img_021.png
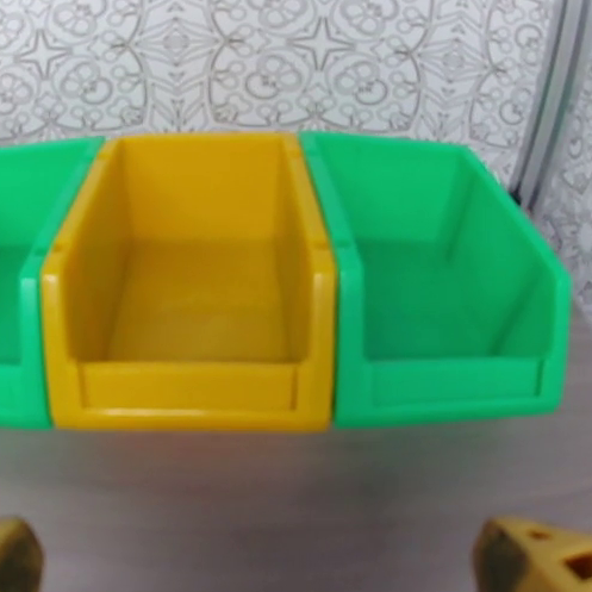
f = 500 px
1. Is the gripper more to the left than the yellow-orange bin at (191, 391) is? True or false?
false
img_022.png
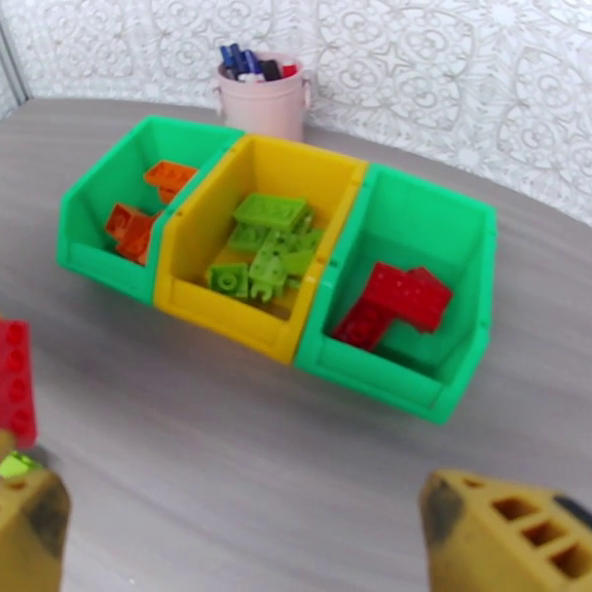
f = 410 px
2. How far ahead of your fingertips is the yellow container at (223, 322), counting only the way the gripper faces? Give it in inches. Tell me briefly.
Close to 7.9 in.
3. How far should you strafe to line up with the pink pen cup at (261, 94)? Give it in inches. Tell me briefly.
0.4 in right.
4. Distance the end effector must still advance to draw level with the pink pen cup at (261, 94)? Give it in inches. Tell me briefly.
13.9 in or so.
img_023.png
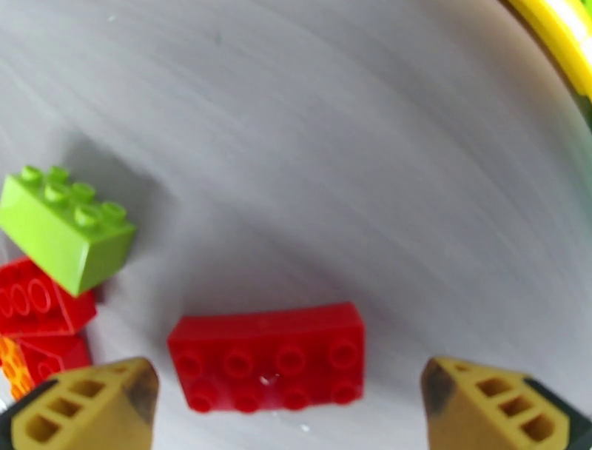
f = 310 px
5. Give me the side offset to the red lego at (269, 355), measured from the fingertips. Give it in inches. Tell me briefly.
That's 0.4 in left.
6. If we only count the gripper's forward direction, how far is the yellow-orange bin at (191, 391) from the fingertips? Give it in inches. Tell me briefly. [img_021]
Roughly 4.1 in ahead of the tips.
